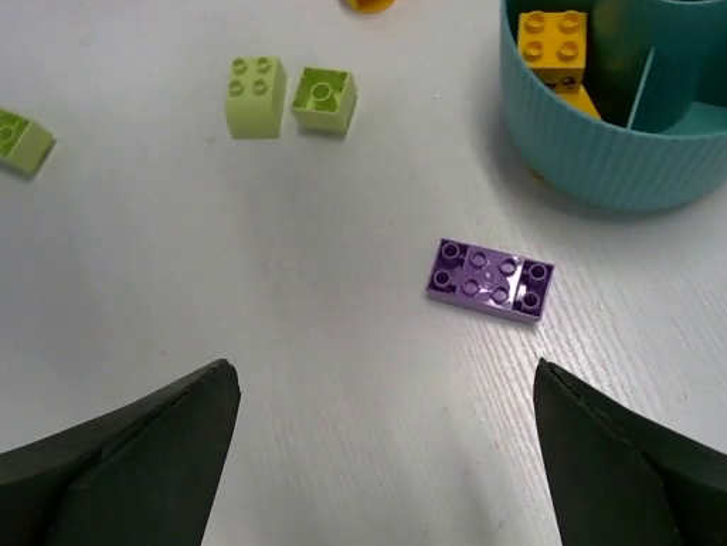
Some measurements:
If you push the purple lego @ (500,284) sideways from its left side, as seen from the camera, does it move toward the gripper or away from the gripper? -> Away from the gripper.
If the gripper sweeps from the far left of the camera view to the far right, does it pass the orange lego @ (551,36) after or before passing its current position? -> After.
